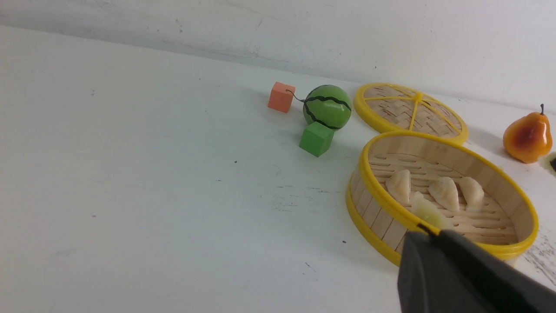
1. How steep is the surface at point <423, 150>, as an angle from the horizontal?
81 degrees
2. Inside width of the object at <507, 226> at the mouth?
0.21 m
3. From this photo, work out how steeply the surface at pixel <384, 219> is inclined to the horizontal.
86 degrees
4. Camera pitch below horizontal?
34 degrees
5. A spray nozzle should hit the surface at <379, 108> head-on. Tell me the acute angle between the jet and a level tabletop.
81 degrees
